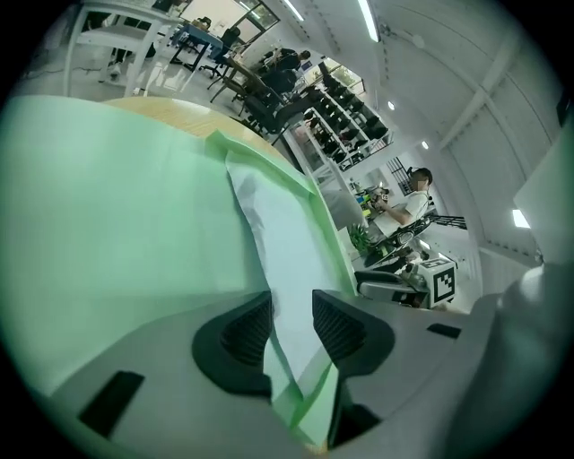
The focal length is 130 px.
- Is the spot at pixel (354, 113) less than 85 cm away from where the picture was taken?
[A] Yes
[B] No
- [B]
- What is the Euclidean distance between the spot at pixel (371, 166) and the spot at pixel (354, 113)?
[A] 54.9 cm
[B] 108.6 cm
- [B]
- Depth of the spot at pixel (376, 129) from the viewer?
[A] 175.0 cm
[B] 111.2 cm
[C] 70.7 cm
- [A]
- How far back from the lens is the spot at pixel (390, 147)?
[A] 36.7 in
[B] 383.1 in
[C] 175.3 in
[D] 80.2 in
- [D]
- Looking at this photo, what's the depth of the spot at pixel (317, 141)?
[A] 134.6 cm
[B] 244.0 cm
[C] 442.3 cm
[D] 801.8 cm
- [B]
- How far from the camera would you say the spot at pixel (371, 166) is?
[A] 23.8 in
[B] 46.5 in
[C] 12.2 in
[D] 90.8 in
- [D]
